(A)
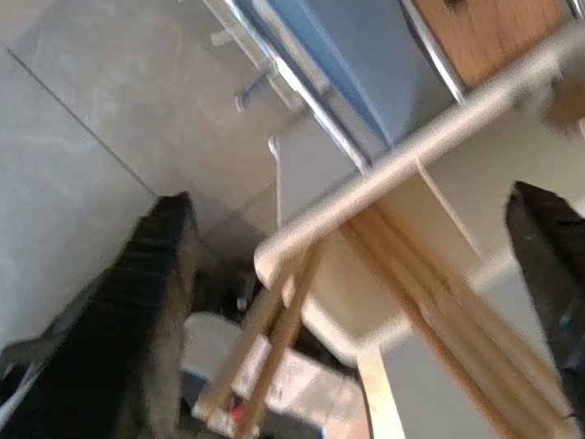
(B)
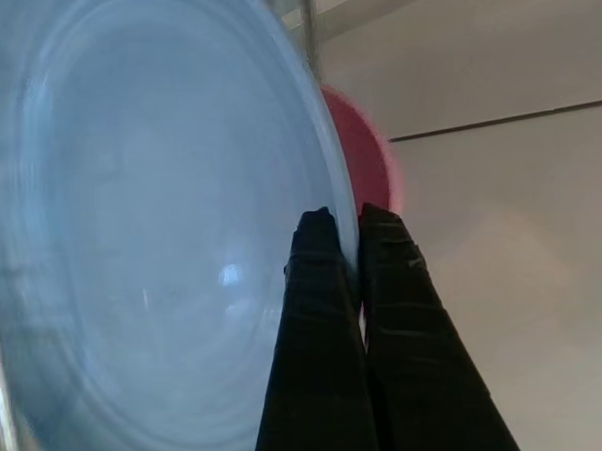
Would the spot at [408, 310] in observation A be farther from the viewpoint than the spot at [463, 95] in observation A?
yes

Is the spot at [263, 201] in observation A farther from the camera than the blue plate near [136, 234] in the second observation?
yes

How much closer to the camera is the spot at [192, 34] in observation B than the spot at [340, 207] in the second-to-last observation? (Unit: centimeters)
6.9 cm

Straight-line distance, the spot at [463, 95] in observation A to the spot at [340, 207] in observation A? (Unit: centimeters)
6.7 cm

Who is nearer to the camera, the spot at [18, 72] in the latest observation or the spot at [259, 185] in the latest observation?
the spot at [259, 185] in the latest observation

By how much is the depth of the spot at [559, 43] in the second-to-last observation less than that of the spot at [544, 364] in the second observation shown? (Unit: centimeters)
11.1 cm

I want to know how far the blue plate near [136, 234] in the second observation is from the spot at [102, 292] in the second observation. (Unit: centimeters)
3.3 cm

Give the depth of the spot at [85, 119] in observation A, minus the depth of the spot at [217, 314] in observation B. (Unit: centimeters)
56.8 cm

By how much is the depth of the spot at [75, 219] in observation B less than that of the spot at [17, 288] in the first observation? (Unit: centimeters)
70.2 cm

